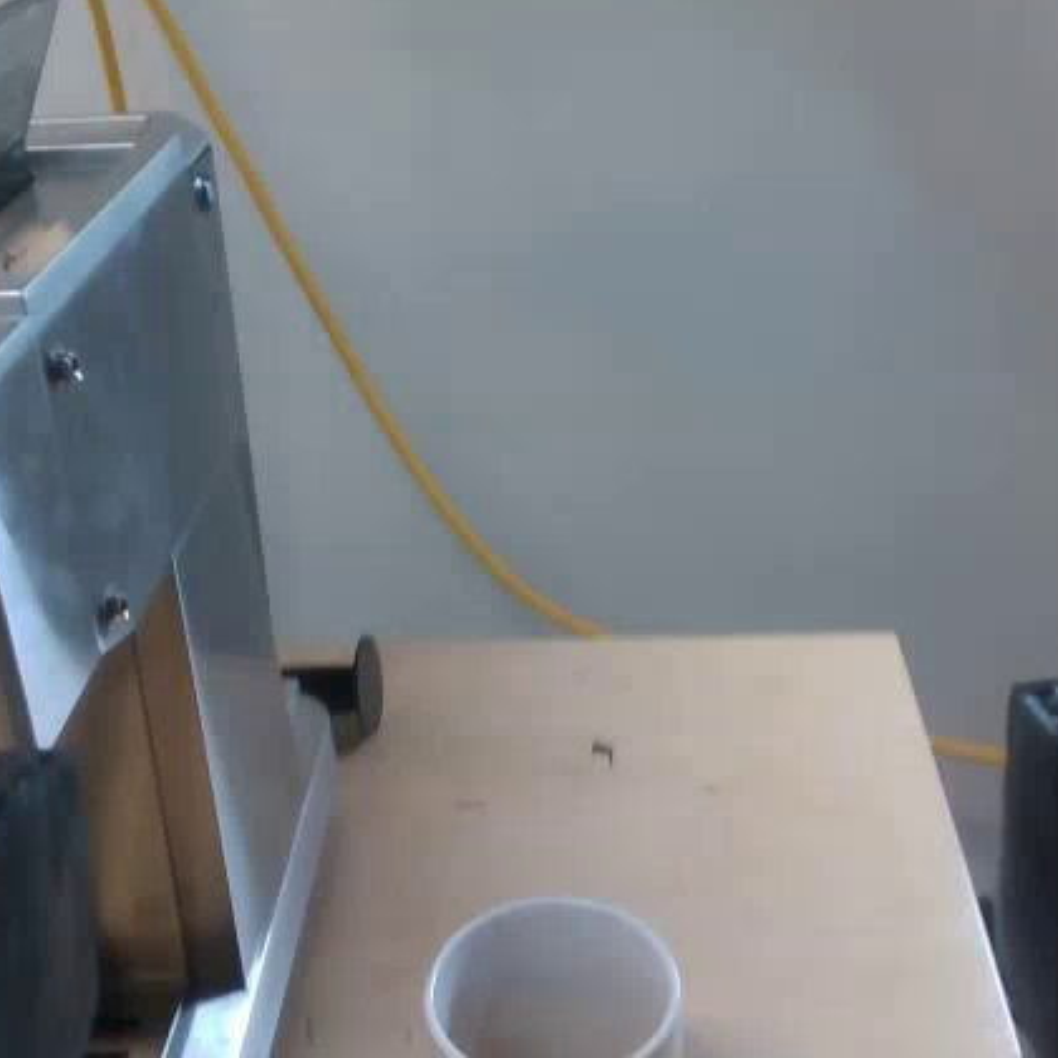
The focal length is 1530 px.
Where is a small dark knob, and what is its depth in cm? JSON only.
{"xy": [364, 688], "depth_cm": 76.0}
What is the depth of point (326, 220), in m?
1.213
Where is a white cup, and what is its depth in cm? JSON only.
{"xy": [555, 981], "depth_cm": 53.4}
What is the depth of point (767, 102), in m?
1.134
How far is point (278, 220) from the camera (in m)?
1.206
